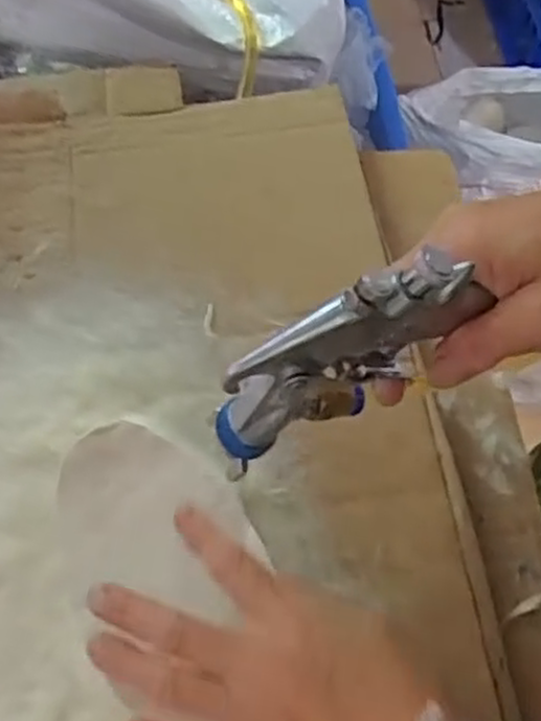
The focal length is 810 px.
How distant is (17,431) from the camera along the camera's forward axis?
1.498 feet

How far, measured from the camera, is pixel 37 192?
1.709ft

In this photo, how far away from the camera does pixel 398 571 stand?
43.2 centimetres

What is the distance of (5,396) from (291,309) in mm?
175

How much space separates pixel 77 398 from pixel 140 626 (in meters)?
0.149

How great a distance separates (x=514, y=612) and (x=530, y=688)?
0.036 metres

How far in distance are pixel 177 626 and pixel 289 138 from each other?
334mm

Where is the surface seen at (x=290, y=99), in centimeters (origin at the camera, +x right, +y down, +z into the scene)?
(1.4, -18.5, 55.2)

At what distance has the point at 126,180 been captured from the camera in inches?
20.71

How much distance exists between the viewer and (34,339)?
1.568 feet

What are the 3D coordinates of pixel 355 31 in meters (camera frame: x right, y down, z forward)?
(0.091, -0.356, 0.834)

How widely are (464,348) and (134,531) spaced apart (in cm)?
20.0

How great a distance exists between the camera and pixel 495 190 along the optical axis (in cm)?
107.7

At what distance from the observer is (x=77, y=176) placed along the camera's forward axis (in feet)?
1.713

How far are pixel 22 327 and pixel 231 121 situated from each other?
20.0cm

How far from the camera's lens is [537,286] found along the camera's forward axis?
0.991ft

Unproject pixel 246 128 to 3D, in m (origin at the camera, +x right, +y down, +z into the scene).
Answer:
(-0.017, -0.163, 0.545)

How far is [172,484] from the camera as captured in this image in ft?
1.402
